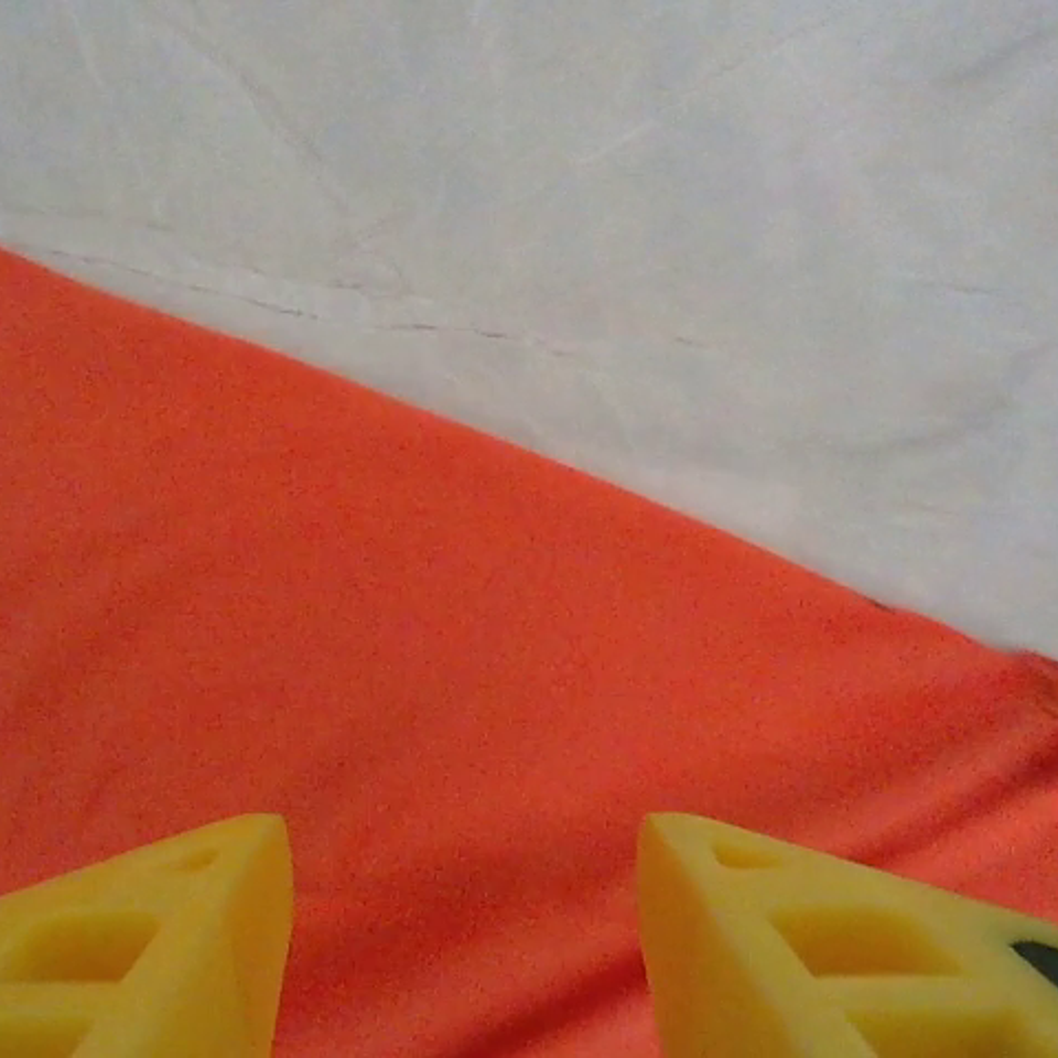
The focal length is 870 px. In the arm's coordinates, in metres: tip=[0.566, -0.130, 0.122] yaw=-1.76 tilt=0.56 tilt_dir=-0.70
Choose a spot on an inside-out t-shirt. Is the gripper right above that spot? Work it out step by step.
Inside-out t-shirt: pixel (206, 662)
Spot straight below the gripper: (340, 725)
Offset right in the image ≈ -0.025 m
Offset up in the image ≈ 0.014 m
Image right, in the arm's axes = (cos(yaw), sin(yaw)) = (cos(-1.76), sin(-1.76)) = (-0.188, -0.982)
Image up, in the arm's axes = (-sin(yaw), cos(yaw)) = (0.982, -0.188)
Move = offset right * image right + offset up * image up = -0.025 * (-0.188, -0.982) + 0.014 * (0.982, -0.188) = (0.018, 0.022) m
New position = tip + move = (0.566, -0.130) + (0.018, 0.022) = (0.584, -0.108) m
Distance to move = sqrt(0.018^2 + 0.022^2) = 0.028 m
Lined up (within 0.02 m)? 0.028 >= 0.02, so no
